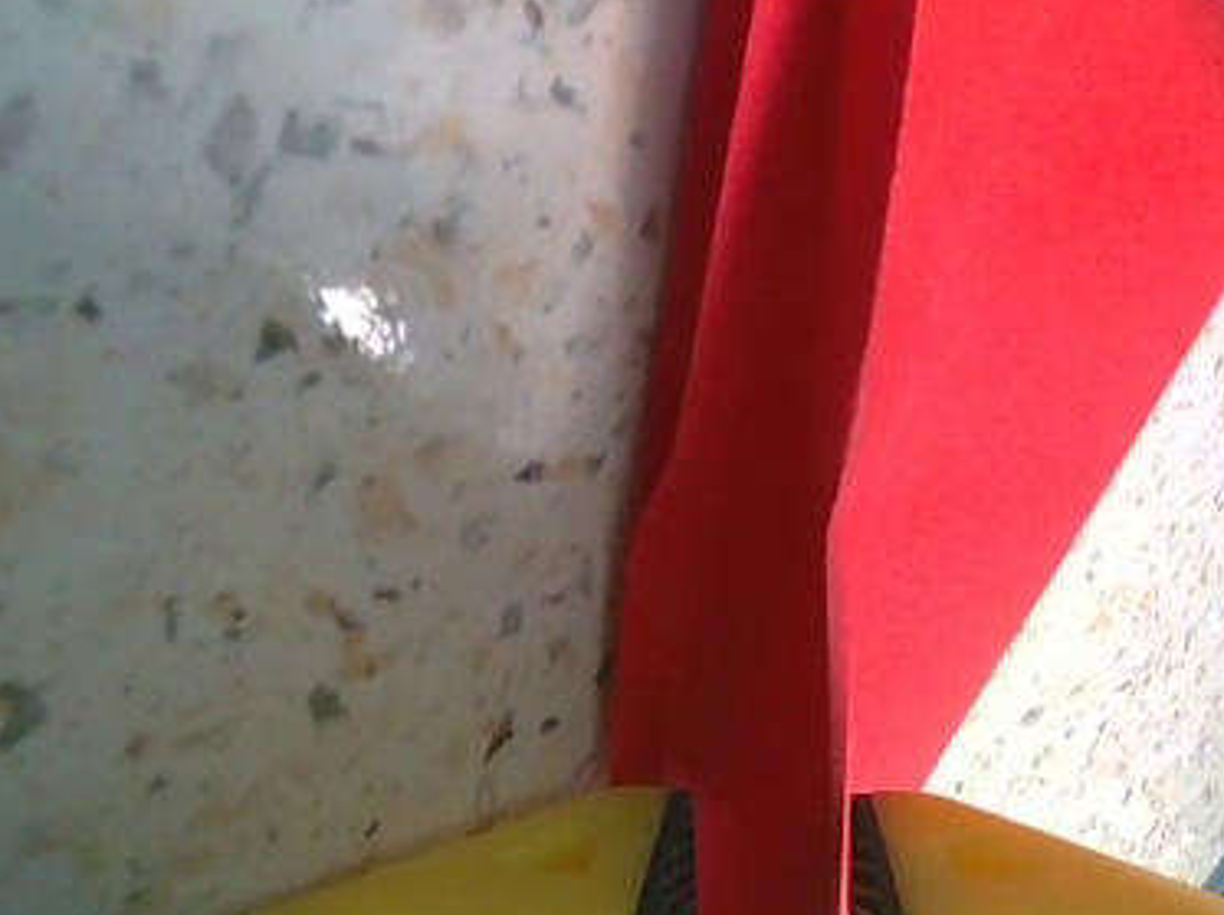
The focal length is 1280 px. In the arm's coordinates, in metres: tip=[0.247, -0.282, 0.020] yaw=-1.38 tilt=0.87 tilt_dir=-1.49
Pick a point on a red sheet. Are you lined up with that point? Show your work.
Red sheet: at (986, 175)
Spot straight below the gripper: (771, 847)
Offset right in the picture ≈ 0.036 m
Offset up in the picture ≈ 0.039 m
Picture right, in the arm's axes = (cos(yaw), sin(yaw)) = (cos(-1.38), sin(-1.38)) = (0.190, -0.982)
Picture up, in the arm's axes = (-sin(yaw), cos(yaw)) = (0.982, 0.190)
Move = offset right × picture right + offset up × picture up = 0.036 × (0.190, -0.982) + 0.039 × (0.982, 0.190) = (0.045, -0.028) m
New position = tip + move = (0.247, -0.282) + (0.045, -0.028) = (0.292, -0.310) m
Length of the move = √(0.045² + (-0.028)²) = 0.053 m
Lined up (within 0.02 m)? 0.053 ≥ 0.02, so no
